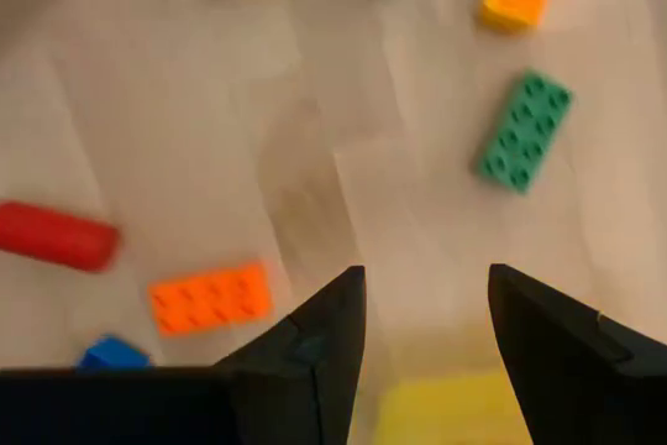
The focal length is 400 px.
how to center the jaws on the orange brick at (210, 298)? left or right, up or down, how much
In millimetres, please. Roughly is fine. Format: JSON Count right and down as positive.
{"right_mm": -113, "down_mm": 68}
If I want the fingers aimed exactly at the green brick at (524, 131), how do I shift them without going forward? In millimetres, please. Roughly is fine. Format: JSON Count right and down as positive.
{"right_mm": 68, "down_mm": -24}
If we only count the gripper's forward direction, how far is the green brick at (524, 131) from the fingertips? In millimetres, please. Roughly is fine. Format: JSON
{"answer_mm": 135}
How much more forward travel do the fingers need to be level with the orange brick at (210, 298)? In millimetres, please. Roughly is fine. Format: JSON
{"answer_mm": 107}
